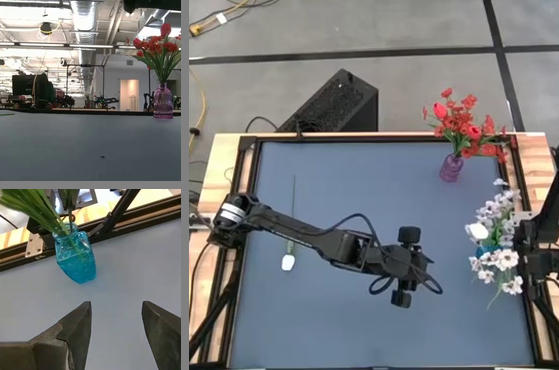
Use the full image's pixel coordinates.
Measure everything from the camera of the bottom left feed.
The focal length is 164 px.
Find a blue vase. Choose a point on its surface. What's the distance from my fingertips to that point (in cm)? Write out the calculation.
Where the fingertips would meet: pixel (116, 309), depth ≈ 11.0 cm
Blue vase: pixel (76, 257), depth ≈ 29.2 cm
Ahead = object depth - fingertip depth = 29.2 - 11.0 = 18.2 cm
Right of the fingertips ≈ -5.6 cm
Down from the fingertips ≈ -6.2 cm
Total distance = sqrt(ahead^2 + right^2 + down^2) = sqrt(18.2^2 + (-5.6)^2 + (-6.2)^2) = 20.0 cm
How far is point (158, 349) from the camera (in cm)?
8.2
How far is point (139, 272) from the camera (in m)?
0.348
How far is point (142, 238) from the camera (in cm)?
39.9
